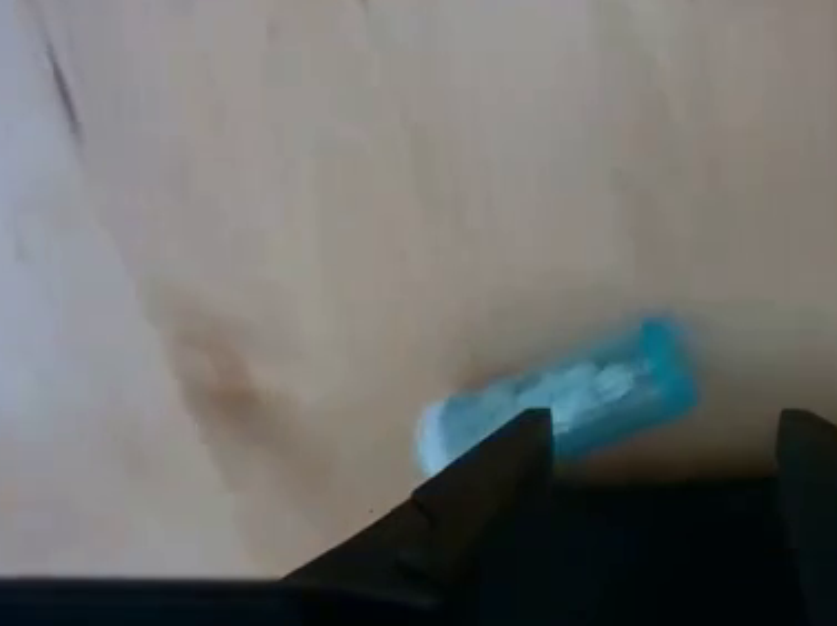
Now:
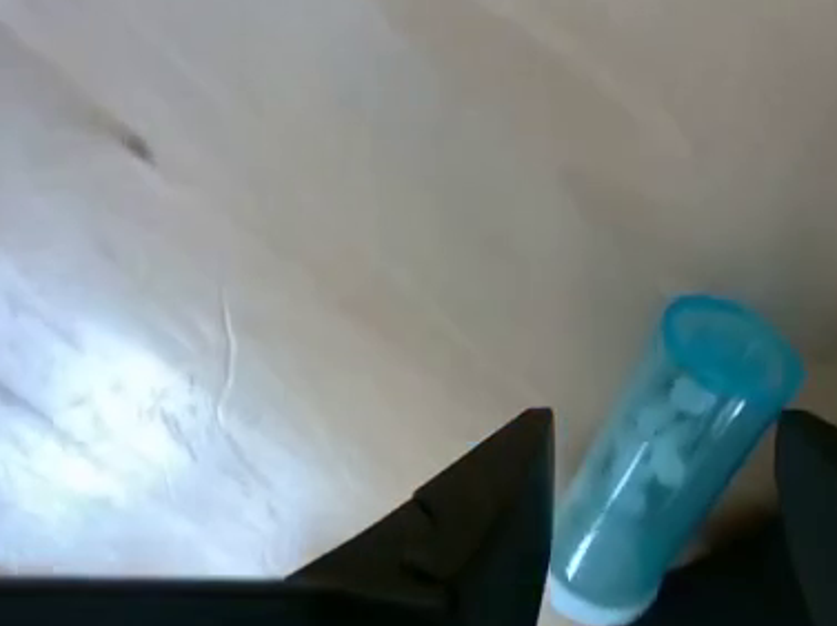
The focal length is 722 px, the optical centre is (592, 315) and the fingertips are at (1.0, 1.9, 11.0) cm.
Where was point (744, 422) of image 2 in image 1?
[654, 403]
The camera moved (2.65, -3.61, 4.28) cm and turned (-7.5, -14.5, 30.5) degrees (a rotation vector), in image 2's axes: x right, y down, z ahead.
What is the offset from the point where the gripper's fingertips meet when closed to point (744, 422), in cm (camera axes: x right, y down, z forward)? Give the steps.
Same point in image 1: (654, 403)
Lens distortion: small
With the camera's turn undone = (654, 403) rotated by (7.5, 14.5, -30.5) degrees = (851, 219)
Parallax in y = 219 - 422 = -203 px
Pixels from centre = 219 - 315 = -96 px
Depth = (focal length · move down - pixels from centre · move ahead) / parallax = (722 · (-3.61) - (-96) · 4.28) / (-203) = (-2606.42 - (-410.88)) / (-203) = -2195.54 / (-203) = 10.8 cm
Right of the camera = (x - centre x) · depth / focal length = (744 - 592) · 10.8 / 722 = 2.3 cm
Down from the camera = (y - centre y) · depth / focal length = (422 - 315) · 10.8 / 722 = 1.6 cm
From the fingertips = (right, down, depth) - fingertips = (2.3, 1.6, 10.8) - (1.0, 1.9, 11.0) = (1.3, -0.3, -0.2) cm
Between the fingers? yes
